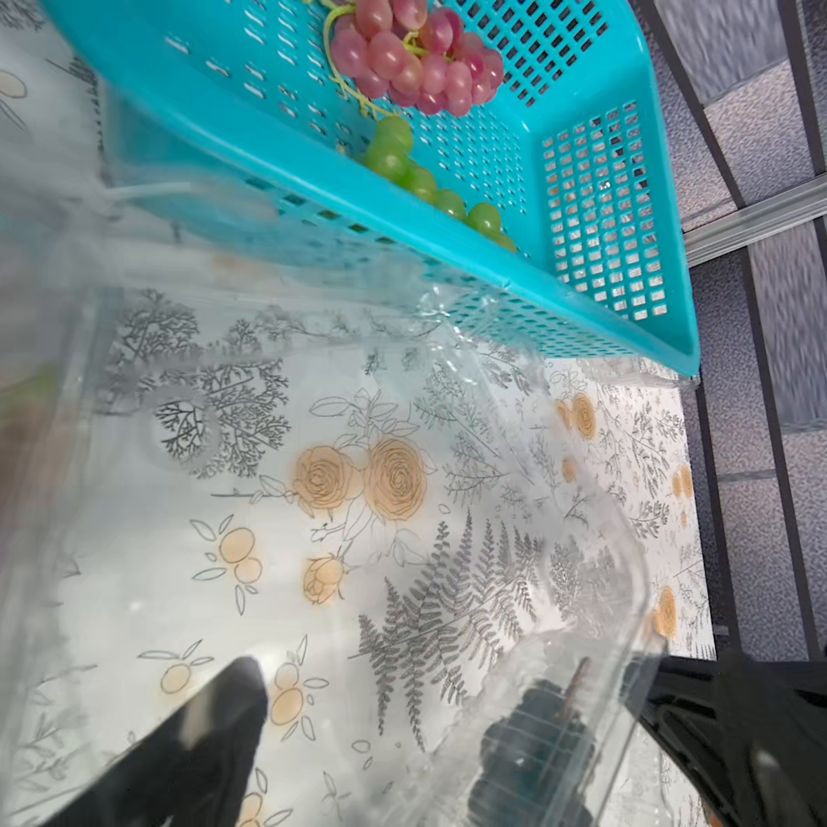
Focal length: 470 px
Should the jaws be shifted right to match up with the teal basket seen at (226, 101)? (Y/N)
N
In the wrist camera's image, what's the vertical gap between the teal basket seen at (226, 101) and the gripper's pointing direction, in centimeters?
Estimate: 9.7 cm up.
How much does the wrist need to advance for the fingertips to be even with the teal basket seen at (226, 101), in centimeters?
Around 4.2 cm forward.
